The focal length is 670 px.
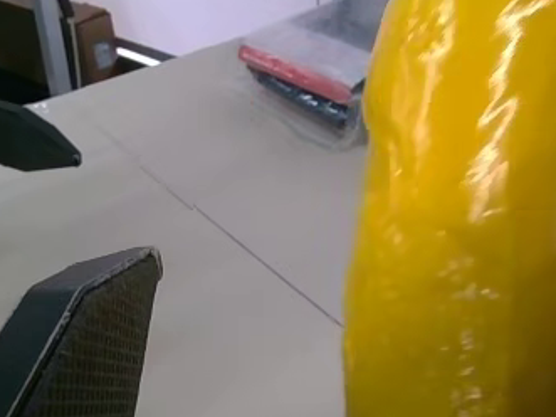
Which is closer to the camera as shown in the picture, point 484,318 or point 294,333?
point 484,318

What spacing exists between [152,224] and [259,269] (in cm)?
10.4

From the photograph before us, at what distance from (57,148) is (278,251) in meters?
0.238

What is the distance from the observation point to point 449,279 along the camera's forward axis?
0.259 ft

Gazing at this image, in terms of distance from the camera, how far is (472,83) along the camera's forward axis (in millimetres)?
80

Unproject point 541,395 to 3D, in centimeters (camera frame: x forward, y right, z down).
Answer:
(7.8, 3.2, 2.3)

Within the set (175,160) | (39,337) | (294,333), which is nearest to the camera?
(39,337)

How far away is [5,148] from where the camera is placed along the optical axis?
0.267m

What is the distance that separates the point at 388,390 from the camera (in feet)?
0.265

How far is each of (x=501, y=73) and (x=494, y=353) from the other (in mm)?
34

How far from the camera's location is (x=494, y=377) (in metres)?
0.077

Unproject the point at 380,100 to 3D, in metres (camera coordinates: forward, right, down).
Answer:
(0.087, 0.013, -0.014)

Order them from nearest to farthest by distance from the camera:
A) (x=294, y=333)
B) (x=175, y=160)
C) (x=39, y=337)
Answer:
(x=39, y=337) < (x=294, y=333) < (x=175, y=160)

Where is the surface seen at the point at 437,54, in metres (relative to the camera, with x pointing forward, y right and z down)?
(0.083, 0.020, -0.019)

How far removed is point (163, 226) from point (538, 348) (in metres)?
0.450

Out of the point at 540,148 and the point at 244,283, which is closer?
the point at 540,148

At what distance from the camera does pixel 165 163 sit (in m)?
0.585

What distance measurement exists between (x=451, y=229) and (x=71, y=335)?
4.5 centimetres

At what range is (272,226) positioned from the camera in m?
0.502

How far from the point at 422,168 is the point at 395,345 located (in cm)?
2.2

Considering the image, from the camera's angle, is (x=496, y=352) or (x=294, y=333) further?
(x=294, y=333)

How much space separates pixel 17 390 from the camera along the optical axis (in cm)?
6.3

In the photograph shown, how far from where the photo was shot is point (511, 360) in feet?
0.256
